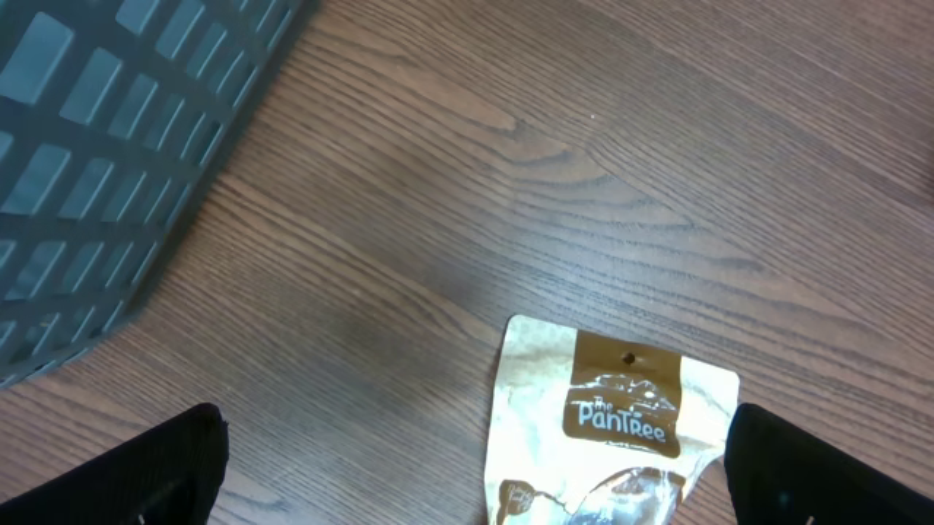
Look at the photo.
| forward reach from the fingertips to the beige Pantree pouch seen at [615, 409] (inches) | 5.7 |
| the beige Pantree pouch seen at [615, 409] lateral side vs the fingertips | right |
